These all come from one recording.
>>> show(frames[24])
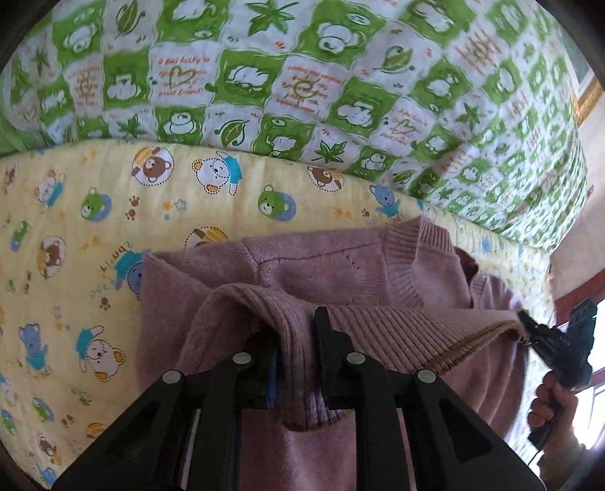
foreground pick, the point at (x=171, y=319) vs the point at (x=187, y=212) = The point at (x=171, y=319).
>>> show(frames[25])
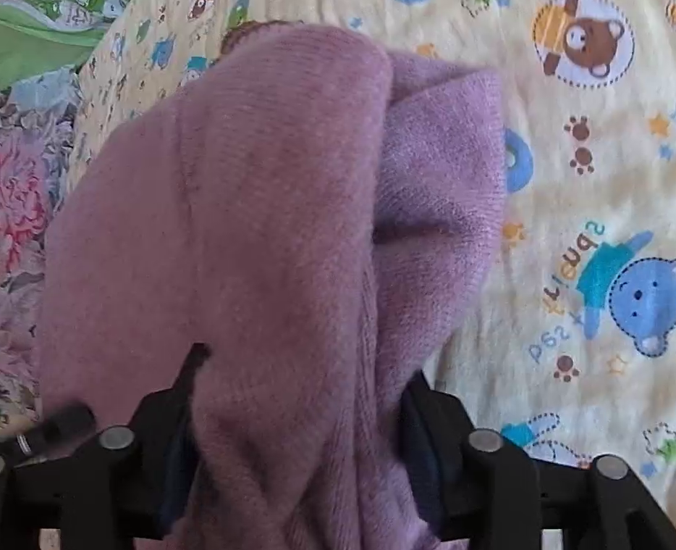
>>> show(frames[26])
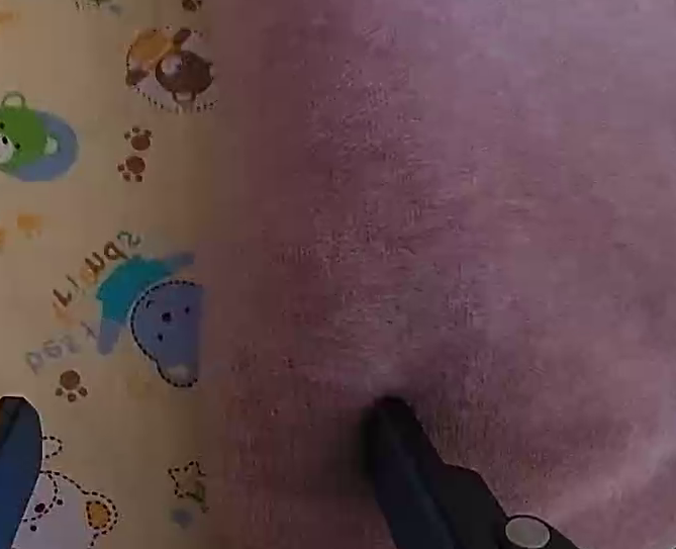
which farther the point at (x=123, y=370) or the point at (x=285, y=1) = The point at (x=123, y=370).
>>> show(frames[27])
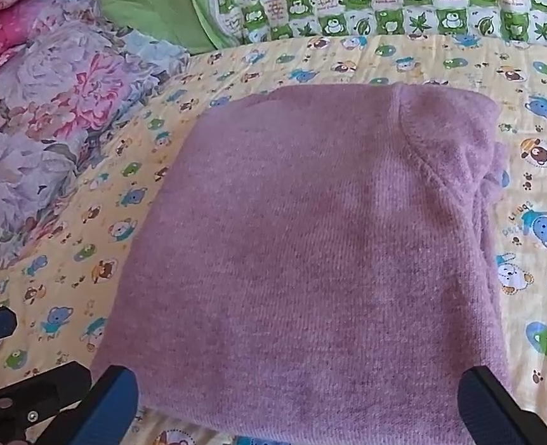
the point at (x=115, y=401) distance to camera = 9.1 cm.
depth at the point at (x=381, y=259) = 16.7 cm.
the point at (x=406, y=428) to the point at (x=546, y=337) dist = 11.9 cm.
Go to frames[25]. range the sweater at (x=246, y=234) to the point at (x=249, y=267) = 0.7 cm.
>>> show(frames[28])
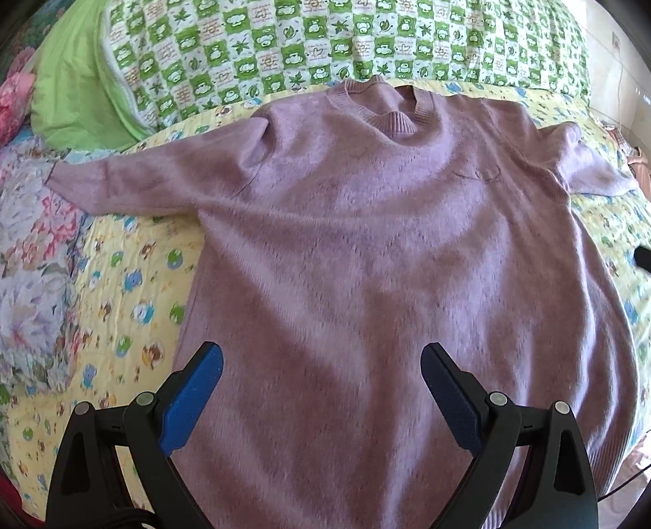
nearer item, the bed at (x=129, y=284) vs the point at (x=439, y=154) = The bed at (x=129, y=284).
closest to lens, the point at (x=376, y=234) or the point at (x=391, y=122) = The point at (x=376, y=234).
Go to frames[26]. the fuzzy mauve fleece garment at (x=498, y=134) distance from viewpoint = 12.2 cm.
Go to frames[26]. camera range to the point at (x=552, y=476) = 11.9 cm.
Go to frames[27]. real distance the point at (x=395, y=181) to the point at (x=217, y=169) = 12.0 cm.
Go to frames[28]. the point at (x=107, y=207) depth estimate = 30.4 cm.
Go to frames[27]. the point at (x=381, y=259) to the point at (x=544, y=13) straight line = 39.2 cm.
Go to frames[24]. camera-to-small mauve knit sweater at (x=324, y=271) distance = 14.8 cm.
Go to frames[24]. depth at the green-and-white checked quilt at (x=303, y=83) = 11.9 cm.
